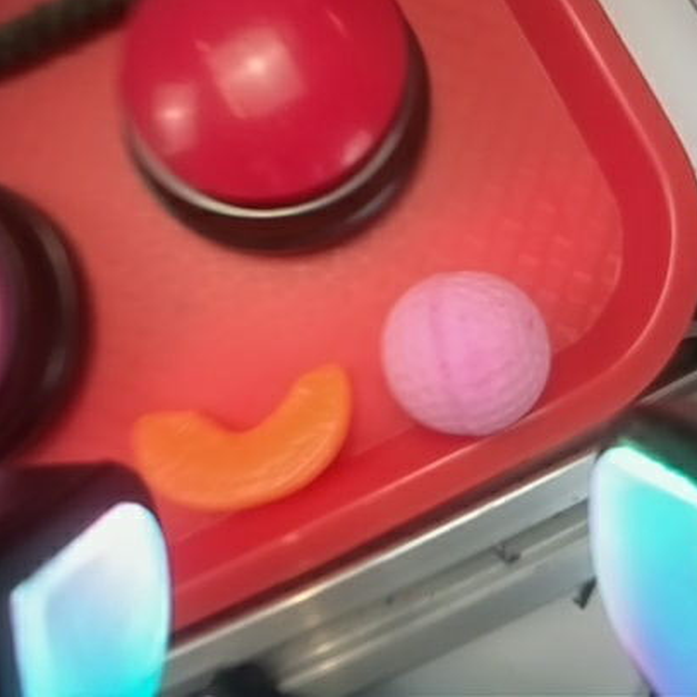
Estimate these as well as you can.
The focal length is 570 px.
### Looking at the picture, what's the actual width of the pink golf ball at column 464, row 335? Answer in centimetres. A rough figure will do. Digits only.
4

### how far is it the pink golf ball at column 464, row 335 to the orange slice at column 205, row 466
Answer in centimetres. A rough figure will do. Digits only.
8

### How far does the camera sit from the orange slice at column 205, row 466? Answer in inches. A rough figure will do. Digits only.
6

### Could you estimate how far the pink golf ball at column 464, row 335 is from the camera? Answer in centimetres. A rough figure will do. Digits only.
13

